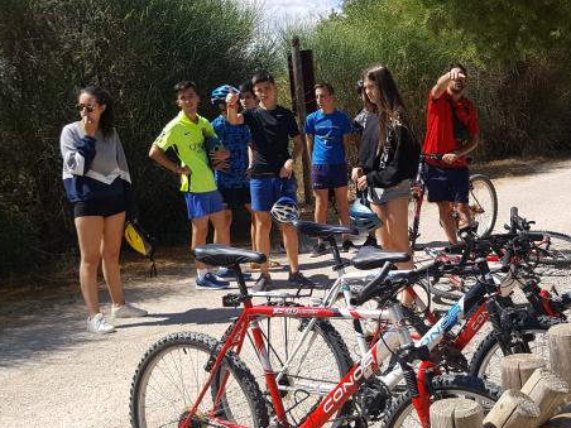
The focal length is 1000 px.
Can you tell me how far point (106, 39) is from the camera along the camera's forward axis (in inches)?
463

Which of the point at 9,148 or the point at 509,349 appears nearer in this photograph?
the point at 509,349

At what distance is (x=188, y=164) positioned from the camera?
872cm

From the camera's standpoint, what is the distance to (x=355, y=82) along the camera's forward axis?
1765cm

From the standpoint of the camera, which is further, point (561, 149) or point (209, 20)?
point (561, 149)

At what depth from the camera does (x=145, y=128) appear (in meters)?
12.1

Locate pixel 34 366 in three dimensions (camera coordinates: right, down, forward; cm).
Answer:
(-172, 105, 710)

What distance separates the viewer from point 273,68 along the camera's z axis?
48.5 feet

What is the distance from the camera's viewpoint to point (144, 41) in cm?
1195

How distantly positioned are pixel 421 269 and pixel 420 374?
1.97 ft

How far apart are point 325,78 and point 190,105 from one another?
8.91 metres

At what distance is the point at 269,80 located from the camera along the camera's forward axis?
9.13m

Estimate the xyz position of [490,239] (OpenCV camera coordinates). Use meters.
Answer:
(0.99, 0.12, 4.76)

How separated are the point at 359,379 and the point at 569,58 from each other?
18.3 meters

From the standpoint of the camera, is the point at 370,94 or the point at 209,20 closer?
the point at 370,94

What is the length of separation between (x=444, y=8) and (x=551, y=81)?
14859mm

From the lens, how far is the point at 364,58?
1795 cm

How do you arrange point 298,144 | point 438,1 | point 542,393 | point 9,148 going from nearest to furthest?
point 542,393 < point 438,1 < point 298,144 < point 9,148

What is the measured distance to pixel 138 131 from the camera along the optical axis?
39.7 feet

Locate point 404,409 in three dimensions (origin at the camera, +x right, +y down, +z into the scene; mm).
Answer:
(422, 691, 3532)

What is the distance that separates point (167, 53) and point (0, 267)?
3.32 meters

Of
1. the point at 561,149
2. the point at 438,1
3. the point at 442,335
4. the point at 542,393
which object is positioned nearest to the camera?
the point at 542,393

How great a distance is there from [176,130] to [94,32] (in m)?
3.57
